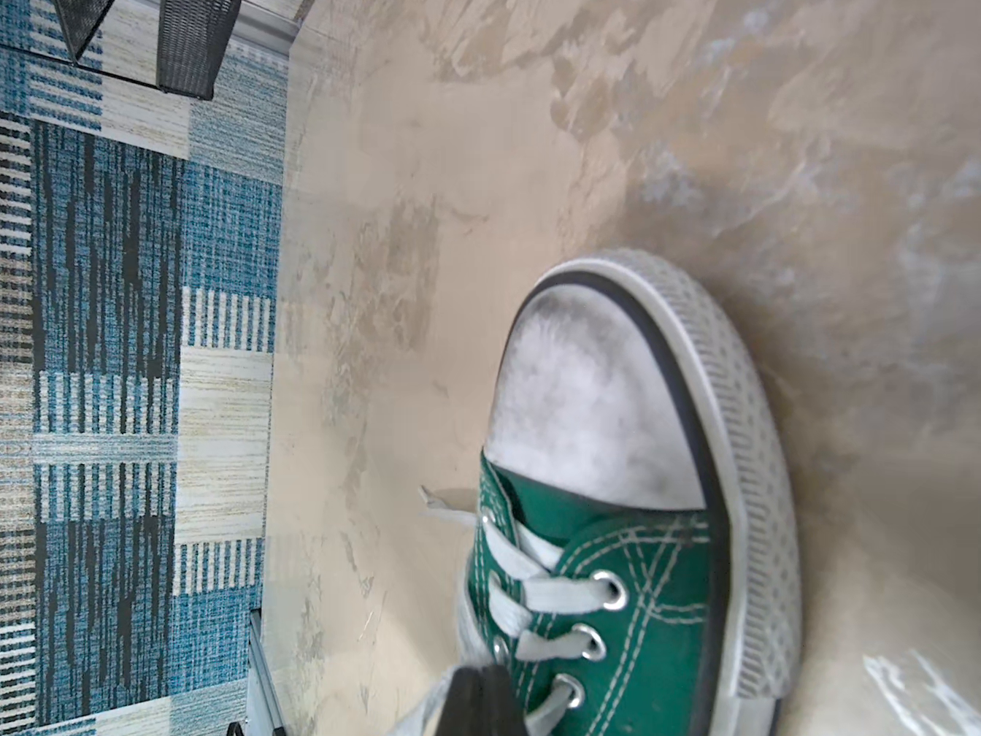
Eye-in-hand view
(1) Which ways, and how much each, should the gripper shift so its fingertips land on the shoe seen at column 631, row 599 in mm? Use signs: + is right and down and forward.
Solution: 36, -2, 21
